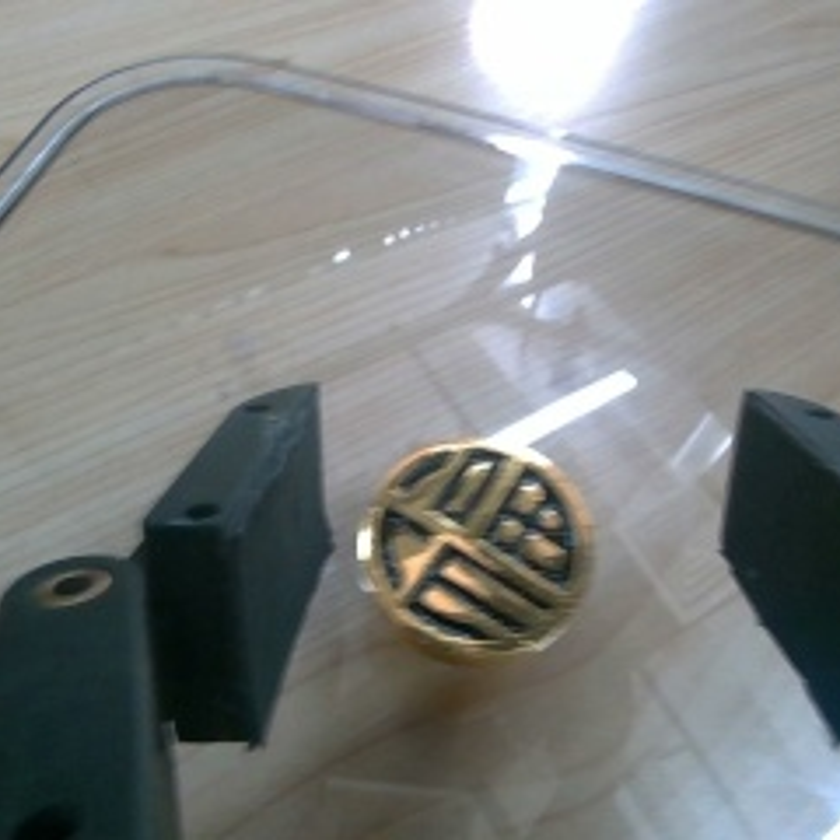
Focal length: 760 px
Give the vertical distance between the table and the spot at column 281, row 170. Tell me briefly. It's 0.000 meters up.
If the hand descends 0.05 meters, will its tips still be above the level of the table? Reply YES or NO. NO
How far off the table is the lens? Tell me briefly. The camera is at 0.134 meters.
